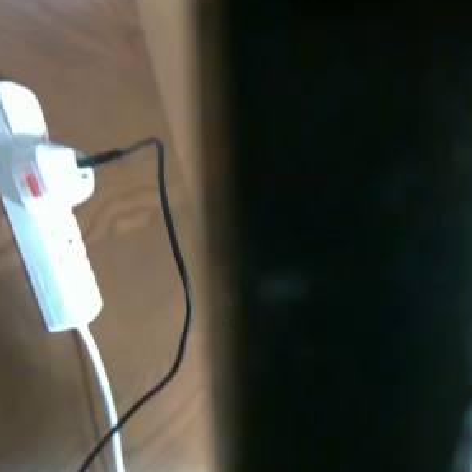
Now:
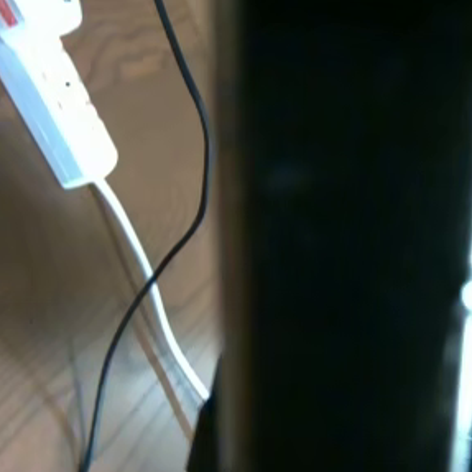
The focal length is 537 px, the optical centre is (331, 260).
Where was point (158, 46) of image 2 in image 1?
[150, 204]
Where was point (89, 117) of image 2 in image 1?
[84, 270]
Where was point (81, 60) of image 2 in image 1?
[84, 219]
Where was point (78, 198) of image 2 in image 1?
[60, 341]
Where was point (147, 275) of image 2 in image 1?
[111, 420]
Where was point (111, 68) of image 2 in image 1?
[107, 223]
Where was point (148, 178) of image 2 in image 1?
[128, 326]
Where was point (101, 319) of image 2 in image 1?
[60, 459]
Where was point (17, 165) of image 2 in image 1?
[13, 309]
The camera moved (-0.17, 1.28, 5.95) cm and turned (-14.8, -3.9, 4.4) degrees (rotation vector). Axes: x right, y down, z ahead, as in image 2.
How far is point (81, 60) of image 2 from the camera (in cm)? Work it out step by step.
Match in image 1: (84, 219)
Lens distortion: small
Corrected for the turn = (84, 219) rotated by (14.8, 3.9, -4.4) degrees = (108, 96)
Disparity in y = 96 - 60 = 36 px
Pixels from centre = 96 - 260 = -164 px
Depth = (focal length * move down - pixels from centre * move ahead) / disparity = (537 * 1.28 - (-164) * 5.95) / 36 = (687.36 - (-975.8)) / 36 = 1663.16 / 36 = 46.2 cm
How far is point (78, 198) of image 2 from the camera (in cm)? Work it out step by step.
Match in image 1: (60, 341)
Lens distortion: small
Corrected for the turn = (60, 341) rotated by (14.8, 3.9, -4.4) degrees = (108, 220)
Disparity in x = 108 - 78 = 30 px
Pixels from centre = 108 - 331 = -223 px
Depth = (focal length * move right - pixels from centre * move ahead) / disparity = (537 * (-0.17) - (-223) * 5.95) / 30 = (-91.29 - (-1326.85)) / 30 = 1235.56 / 30 = 41.2 cm
